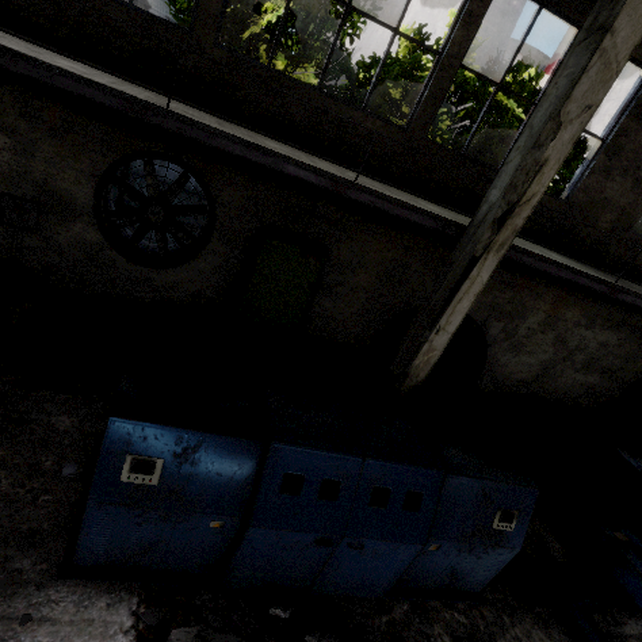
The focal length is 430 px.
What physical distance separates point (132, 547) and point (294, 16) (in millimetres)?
14251

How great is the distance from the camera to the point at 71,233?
25.3 feet

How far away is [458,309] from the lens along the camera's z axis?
22.5 ft

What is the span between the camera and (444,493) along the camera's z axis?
5.09 meters

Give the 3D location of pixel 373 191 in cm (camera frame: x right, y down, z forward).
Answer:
(68, -177, 614)

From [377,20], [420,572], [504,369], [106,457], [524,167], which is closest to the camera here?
[106,457]

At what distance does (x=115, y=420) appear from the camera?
368 centimetres

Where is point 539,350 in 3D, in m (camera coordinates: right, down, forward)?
(5.64, 0.80, 11.93)

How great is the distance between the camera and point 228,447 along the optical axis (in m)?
4.08

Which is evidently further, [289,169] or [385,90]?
[385,90]

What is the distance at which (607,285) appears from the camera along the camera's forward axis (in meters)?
8.10

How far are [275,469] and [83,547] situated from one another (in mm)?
1993

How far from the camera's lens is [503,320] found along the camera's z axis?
1112cm

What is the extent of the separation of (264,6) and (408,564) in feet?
42.9

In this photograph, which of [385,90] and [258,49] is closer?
[258,49]

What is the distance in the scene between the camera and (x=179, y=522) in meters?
4.04

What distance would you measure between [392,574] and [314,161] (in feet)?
18.1

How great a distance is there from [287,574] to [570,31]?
340 feet

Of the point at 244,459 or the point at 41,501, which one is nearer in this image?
the point at 244,459

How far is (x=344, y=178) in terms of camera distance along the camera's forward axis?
5944 millimetres

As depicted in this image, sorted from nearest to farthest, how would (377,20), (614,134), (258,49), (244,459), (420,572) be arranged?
(244,459), (420,572), (377,20), (614,134), (258,49)

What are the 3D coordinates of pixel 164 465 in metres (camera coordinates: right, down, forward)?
(-1.47, 1.35, 3.87)

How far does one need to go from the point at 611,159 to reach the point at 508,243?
5091 millimetres
